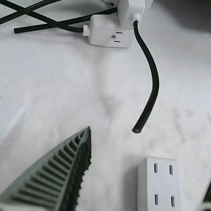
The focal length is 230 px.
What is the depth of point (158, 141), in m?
0.205
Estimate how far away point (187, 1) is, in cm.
34.1
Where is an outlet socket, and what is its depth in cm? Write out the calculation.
Pixel: (158, 190)
Edge pixels: (137, 185), (180, 185)
Apparent span = 180 - 137 = 43 px
Physical span ≈ 3.1 cm
Depth = focal length · physical span / apparent span = 230 · 3.1 / 43 = 16.6 cm
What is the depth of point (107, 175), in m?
0.181
